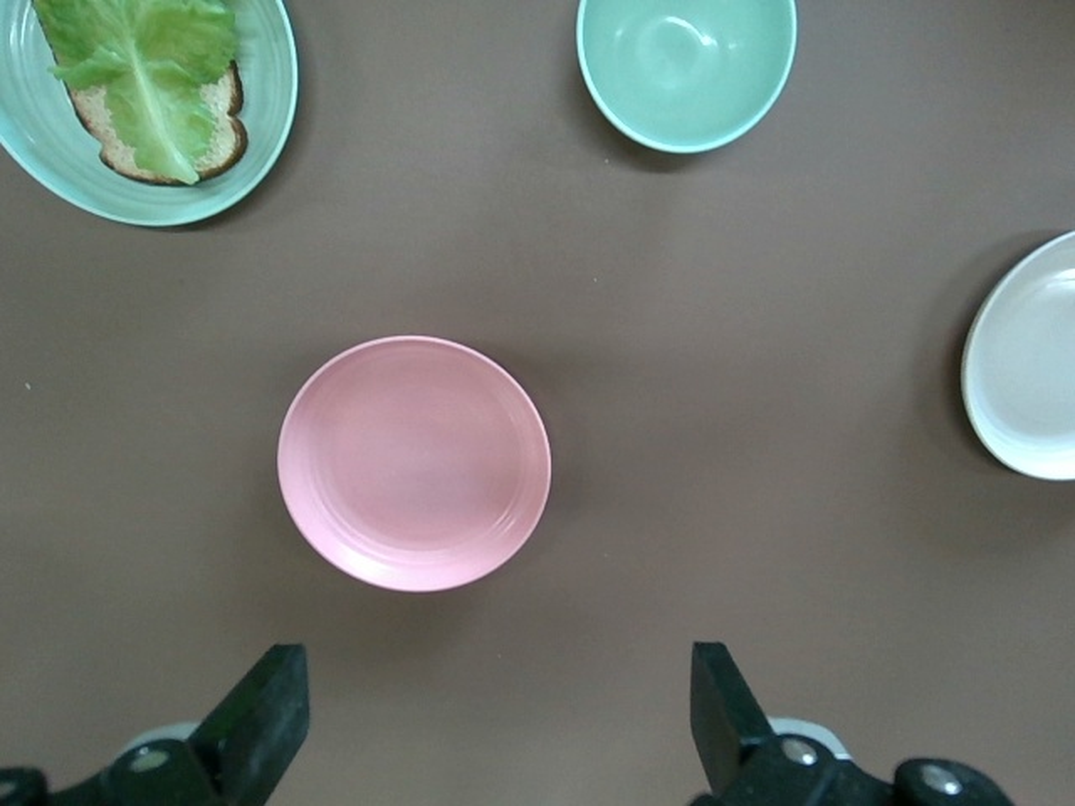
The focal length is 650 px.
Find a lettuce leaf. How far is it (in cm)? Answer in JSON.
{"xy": [152, 51], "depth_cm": 39.2}
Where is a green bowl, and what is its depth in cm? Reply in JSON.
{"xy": [684, 74], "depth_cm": 42.9}
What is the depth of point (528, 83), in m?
0.438
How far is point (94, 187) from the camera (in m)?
0.424
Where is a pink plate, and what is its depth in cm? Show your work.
Position in the image: (415, 465)
Endpoints: (277, 463), (550, 463)
Span in the image = 550 − 277 = 273 px
True span ≈ 19.8 cm
Distance from the camera = focal length × true span / span in the image = 650 × 19.8 / 273 = 47.1 cm
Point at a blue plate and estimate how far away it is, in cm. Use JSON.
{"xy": [42, 133], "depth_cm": 41.4}
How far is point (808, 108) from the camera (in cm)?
45.3
